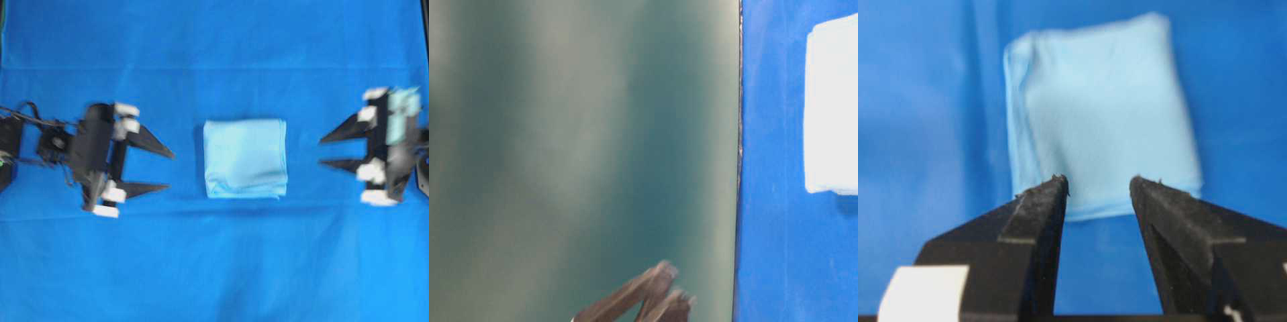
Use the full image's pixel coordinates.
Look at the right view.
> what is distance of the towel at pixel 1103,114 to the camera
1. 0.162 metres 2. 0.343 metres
2. 0.343 metres
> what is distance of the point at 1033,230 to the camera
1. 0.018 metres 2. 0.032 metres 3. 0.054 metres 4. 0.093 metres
4. 0.093 metres
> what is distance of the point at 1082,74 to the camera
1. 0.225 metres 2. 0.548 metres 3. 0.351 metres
3. 0.351 metres
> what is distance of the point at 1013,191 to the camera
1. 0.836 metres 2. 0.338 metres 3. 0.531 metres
2. 0.338 metres
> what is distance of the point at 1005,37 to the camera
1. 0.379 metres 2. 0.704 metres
1. 0.379 metres
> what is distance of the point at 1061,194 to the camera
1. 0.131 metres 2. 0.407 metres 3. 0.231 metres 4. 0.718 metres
1. 0.131 metres
